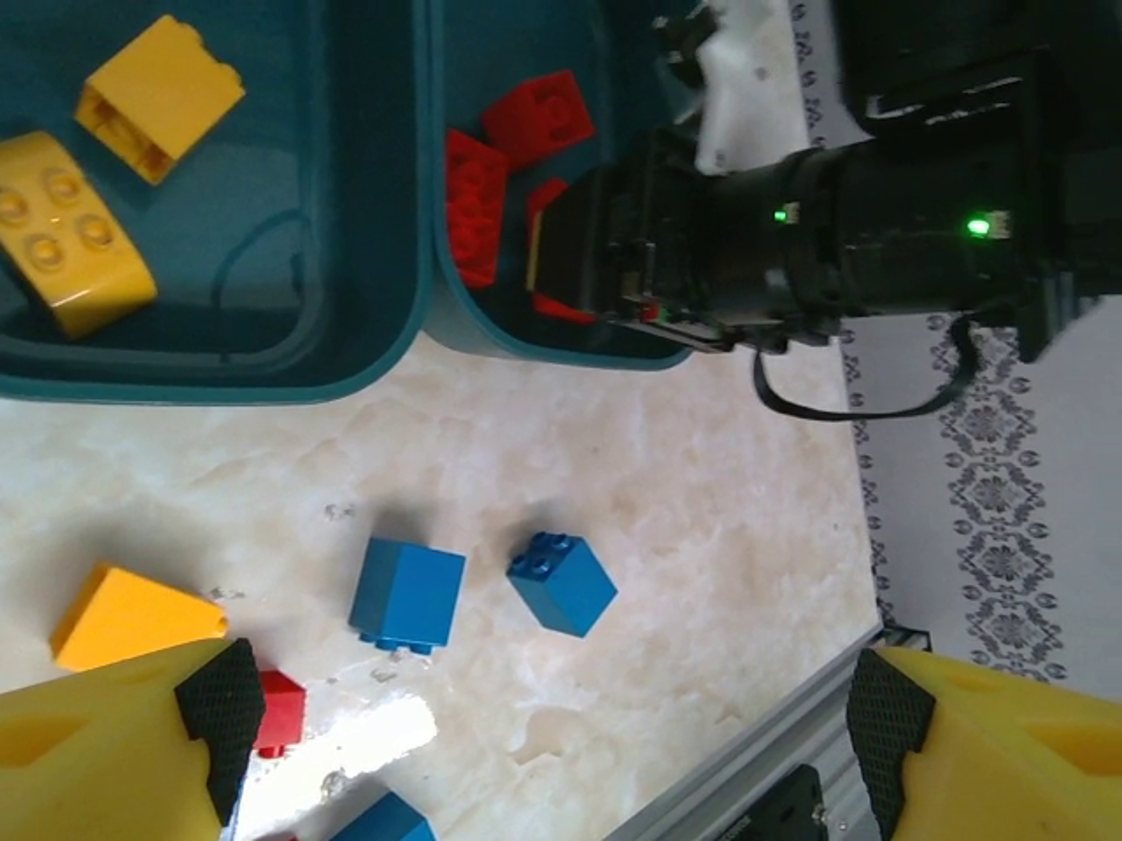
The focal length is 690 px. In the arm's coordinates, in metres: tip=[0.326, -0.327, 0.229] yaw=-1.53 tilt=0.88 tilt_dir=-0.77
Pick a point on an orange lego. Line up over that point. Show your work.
Orange lego: at (123, 617)
Spot straight below the gripper: (178, 564)
Gap right in the picture ≈ -0.022 m
Gap up in the picture ≈ -0.013 m
Picture right, in the arm's axes = (cos(yaw), sin(yaw)) = (cos(-1.53), sin(-1.53)) = (0.041, -0.999)
Picture up, in the arm's axes = (-sin(yaw), cos(yaw)) = (0.999, 0.041)
Move = gap right · picture right + gap up · picture up = -0.022 · (0.041, -0.999) + (-0.013) · (0.999, 0.041) = (-0.014, 0.021) m
New position = tip + move = (0.326, -0.327) + (-0.014, 0.021) = (0.312, -0.306) m
Distance to move = √((-0.014)² + 0.021²) = 0.025 m
Lined up to begin with (within 0.02 m)? 0.025 ≥ 0.02, so no
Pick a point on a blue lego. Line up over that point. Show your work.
Blue lego: at (558, 577)
Spot straight below the gripper: (178, 564)
Gap right in the picture ≈ 0.157 m
Gap up in the picture ≈ -0.011 m
Picture right, in the arm's axes = (cos(yaw), sin(yaw)) = (cos(-1.53), sin(-1.53)) = (0.041, -0.999)
Picture up, in the arm's axes = (-sin(yaw), cos(yaw)) = (0.999, 0.041)
Move = gap right · picture right + gap up · picture up = 0.157 · (0.041, -0.999) + (-0.011) · (0.999, 0.041) = (-0.005, -0.157) m
New position = tip + move = (0.326, -0.327) + (-0.005, -0.157) = (0.321, -0.484) m
Distance to move = √((-0.005)² + (-0.157)²) = 0.157 m
Lined up to begin with (within 0.02 m)? 0.157 ≥ 0.02, so no
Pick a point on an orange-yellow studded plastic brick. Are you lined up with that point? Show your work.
Orange-yellow studded plastic brick: at (149, 104)
Spot straight below the gripper: (178, 564)
Gap right in the picture ≈ -0.026 m
Gap up in the picture ≈ 0.153 m
Picture right, in the arm's axes = (cos(yaw), sin(yaw)) = (cos(-1.53), sin(-1.53)) = (0.041, -0.999)
Picture up, in the arm's axes = (-sin(yaw), cos(yaw)) = (0.999, 0.041)
Move = gap right · picture right + gap up · picture up = -0.026 · (0.041, -0.999) + 0.153 · (0.999, 0.041) = (0.152, 0.032) m
New position = tip + move = (0.326, -0.327) + (0.152, 0.032) = (0.478, -0.295) m
Distance to move = √(0.152² + 0.032²) = 0.155 m
Lined up (within 0.02 m)? 0.155 ≥ 0.02, so no
